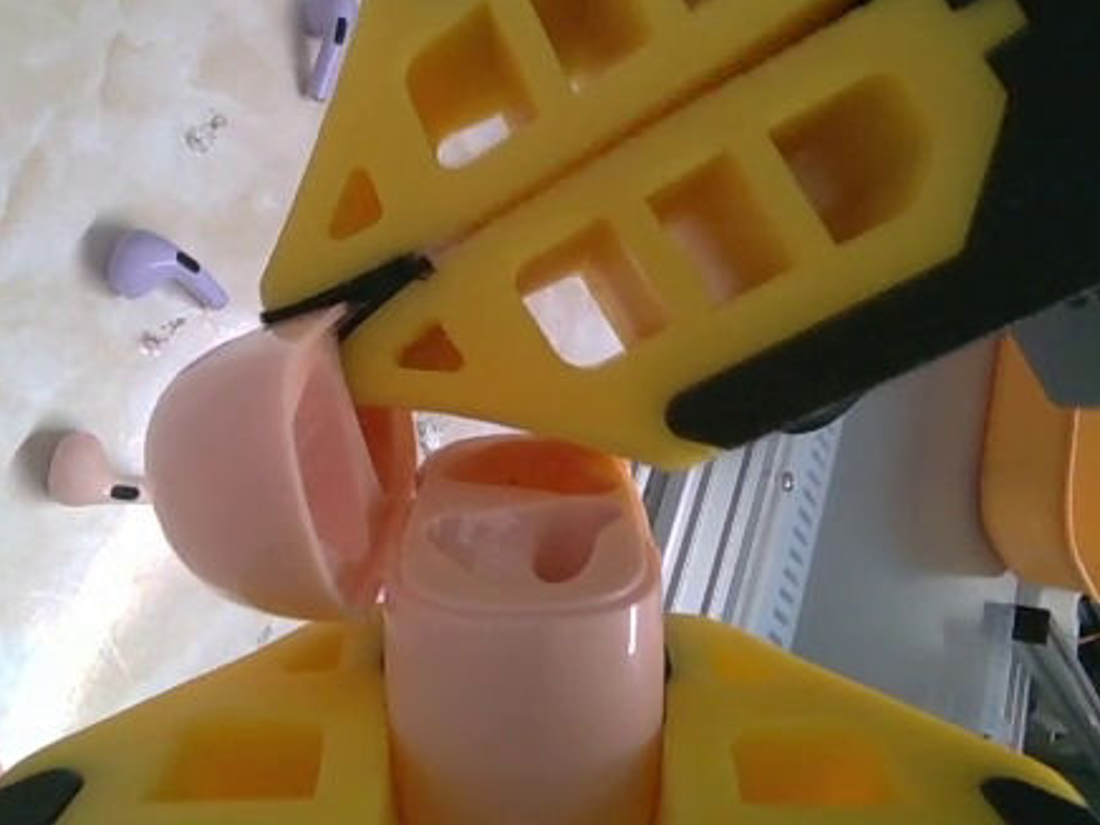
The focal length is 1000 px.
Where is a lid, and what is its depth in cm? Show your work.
Position in the image: (278, 483)
Edges: (246, 337), (327, 615)
Span in the image = sqrt((327 - 246)^2 + (615 - 337)^2) = 290 px
True span ≈ 2.4 cm
Depth = focal length * true span / span in the image = 1000 * 2.4 / 290 = 8.3 cm
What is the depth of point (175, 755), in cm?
7.0
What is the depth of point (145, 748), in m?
0.071
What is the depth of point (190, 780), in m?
0.071
